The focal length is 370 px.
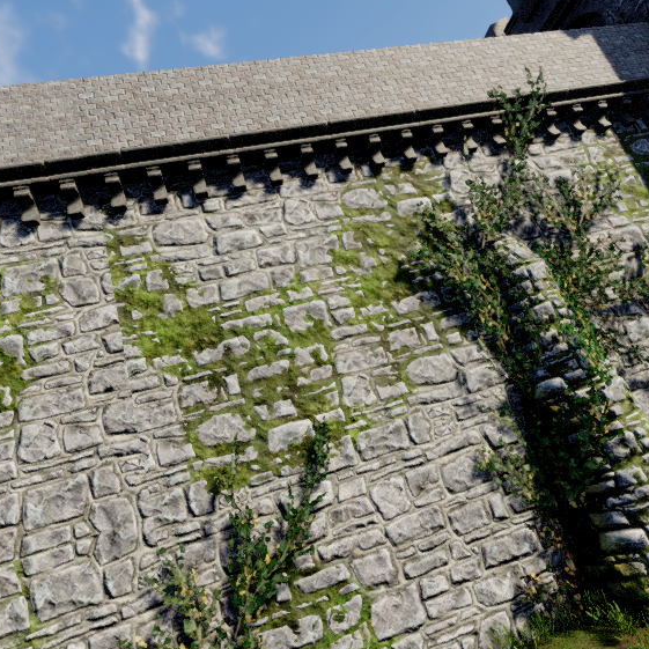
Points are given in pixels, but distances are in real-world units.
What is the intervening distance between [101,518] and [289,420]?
13.7 feet

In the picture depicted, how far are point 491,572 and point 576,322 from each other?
6.24 metres

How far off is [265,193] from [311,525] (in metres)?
8.21

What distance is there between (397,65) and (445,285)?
7128mm

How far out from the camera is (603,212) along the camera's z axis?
11.5 meters

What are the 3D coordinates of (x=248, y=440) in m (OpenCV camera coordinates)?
(-1.67, 2.54, 7.94)

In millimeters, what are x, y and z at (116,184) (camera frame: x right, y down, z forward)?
(-5124, -3422, 9197)

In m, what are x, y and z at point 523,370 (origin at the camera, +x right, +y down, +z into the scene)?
(4.87, 1.15, 9.10)

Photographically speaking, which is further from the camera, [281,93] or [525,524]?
[281,93]

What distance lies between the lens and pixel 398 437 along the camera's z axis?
8.41 metres

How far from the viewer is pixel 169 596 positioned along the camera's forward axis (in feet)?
21.9

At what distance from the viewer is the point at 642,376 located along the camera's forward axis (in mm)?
9817

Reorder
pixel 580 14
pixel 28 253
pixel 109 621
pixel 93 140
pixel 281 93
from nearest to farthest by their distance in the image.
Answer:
pixel 109 621
pixel 28 253
pixel 93 140
pixel 281 93
pixel 580 14

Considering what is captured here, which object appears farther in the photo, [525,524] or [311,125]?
[311,125]

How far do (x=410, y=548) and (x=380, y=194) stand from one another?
8.87 metres

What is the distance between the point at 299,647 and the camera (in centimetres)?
682

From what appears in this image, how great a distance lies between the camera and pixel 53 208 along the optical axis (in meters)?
9.09

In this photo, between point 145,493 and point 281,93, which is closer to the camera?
point 145,493

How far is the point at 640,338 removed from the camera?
1020 centimetres

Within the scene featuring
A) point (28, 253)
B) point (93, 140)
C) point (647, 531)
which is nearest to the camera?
point (647, 531)

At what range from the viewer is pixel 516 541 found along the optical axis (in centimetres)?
801

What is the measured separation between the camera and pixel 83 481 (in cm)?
724

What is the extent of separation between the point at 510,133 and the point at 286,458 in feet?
37.8
